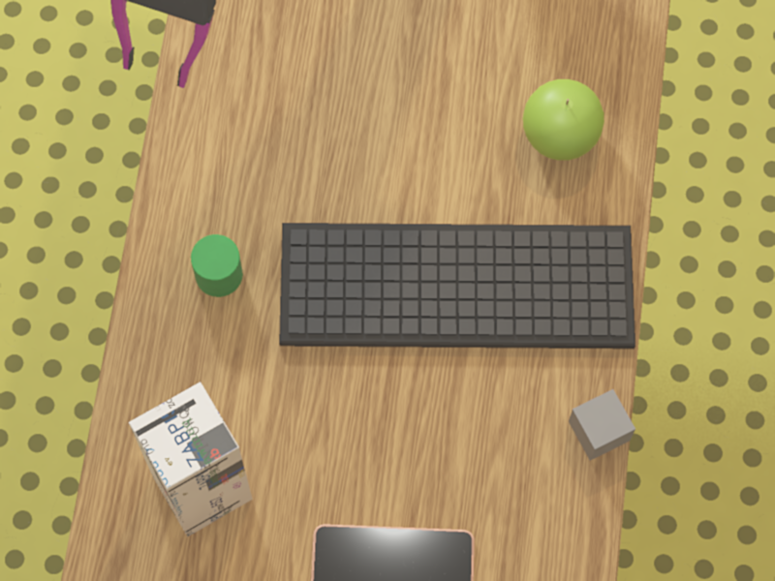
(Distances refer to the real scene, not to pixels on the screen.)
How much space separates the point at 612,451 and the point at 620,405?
0.057m

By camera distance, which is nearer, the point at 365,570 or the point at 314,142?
the point at 365,570

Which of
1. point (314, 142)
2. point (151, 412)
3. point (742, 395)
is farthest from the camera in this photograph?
point (742, 395)

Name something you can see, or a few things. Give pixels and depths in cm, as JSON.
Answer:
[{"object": "keyboard", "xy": [456, 286], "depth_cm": 195.7}, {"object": "cube", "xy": [601, 424], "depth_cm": 187.7}]

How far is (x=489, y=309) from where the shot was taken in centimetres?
194.5

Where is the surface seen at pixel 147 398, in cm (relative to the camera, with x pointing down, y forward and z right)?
(10.8, 193.0, -24.0)

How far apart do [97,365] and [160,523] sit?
1059 mm

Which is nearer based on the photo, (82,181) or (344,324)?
(344,324)

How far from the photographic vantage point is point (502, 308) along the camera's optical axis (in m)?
1.946

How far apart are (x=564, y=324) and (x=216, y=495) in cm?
39.6

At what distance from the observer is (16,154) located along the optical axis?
3.033m

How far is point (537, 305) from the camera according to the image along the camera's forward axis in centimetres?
194.7

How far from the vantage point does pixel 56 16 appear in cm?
311.3

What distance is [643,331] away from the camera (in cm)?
294.2

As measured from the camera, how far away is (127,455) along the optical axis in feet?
6.266

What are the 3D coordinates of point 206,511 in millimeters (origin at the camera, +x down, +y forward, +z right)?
(211, 1840, -172)

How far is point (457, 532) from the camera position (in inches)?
73.95

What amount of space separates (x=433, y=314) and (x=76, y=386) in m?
1.099
